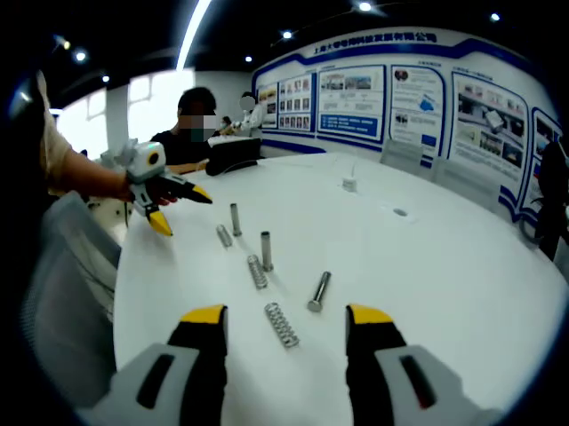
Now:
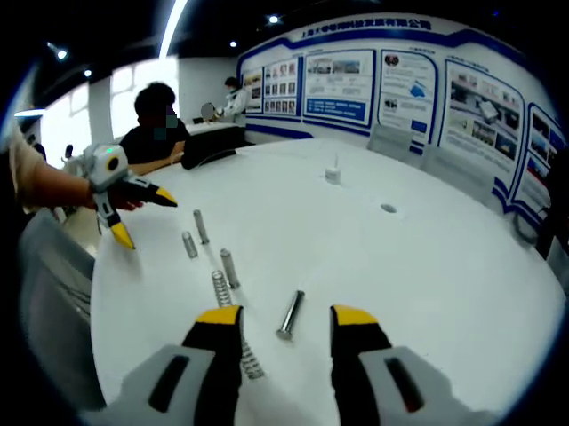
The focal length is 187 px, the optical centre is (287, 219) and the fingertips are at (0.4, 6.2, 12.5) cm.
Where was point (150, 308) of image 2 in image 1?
[184, 289]
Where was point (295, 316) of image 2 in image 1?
[325, 292]
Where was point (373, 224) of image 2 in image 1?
[387, 225]
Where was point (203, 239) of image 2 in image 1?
[236, 231]
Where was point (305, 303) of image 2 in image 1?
[332, 283]
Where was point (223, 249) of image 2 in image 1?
[264, 232]
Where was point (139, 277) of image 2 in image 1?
[171, 262]
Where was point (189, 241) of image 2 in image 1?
[224, 233]
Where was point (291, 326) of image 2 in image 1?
[321, 299]
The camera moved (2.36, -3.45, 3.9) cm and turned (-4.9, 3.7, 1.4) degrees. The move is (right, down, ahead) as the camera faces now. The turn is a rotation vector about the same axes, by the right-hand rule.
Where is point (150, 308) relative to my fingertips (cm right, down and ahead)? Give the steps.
In image 1: (184, 289)
Lens distortion: too large to triangulate
Depth by eye: about 16.6 cm
Right of the camera: about -17.0 cm
Down from the camera: about 11.1 cm
From the fingertips = (right, down, depth) - fingertips = (-17.0, 11.1, 16.6) - (0.4, 6.2, 12.5) = (-17.4, 4.9, 4.1) cm
Between the fingers? no
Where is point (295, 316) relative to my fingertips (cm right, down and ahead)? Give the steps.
In image 1: (325, 292)
Lens distortion: too large to triangulate
Depth by eye: about 17.6 cm
Right of the camera: about 0.8 cm
Down from the camera: about 10.1 cm
From the fingertips = (right, down, depth) - fingertips = (0.8, 10.1, 17.6) - (0.4, 6.2, 12.5) = (0.4, 3.9, 5.1) cm
Between the fingers? no
